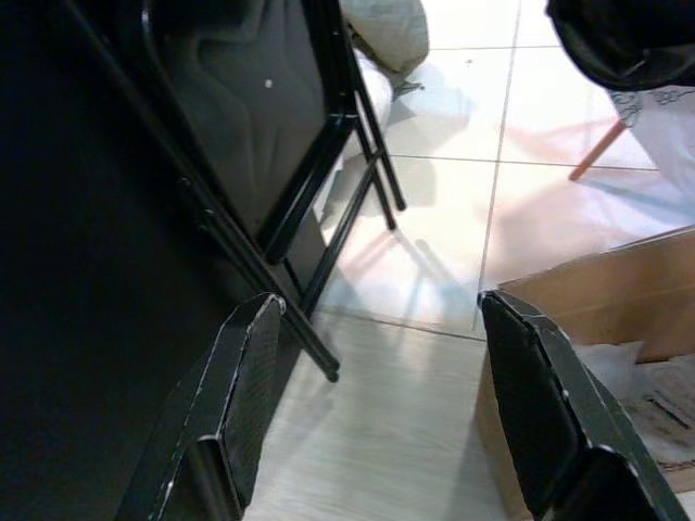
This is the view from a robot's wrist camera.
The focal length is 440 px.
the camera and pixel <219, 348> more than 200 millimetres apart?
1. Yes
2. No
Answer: 2.
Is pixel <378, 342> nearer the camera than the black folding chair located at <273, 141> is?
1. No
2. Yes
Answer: 1.
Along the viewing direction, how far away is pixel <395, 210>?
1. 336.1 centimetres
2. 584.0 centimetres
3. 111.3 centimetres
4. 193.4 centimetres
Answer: 3.
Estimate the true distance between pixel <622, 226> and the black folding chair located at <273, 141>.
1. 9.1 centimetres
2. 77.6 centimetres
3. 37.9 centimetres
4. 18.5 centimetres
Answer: 2.
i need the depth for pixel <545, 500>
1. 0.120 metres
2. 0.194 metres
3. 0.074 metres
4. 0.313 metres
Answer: 3.
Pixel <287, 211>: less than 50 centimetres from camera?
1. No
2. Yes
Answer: 1.
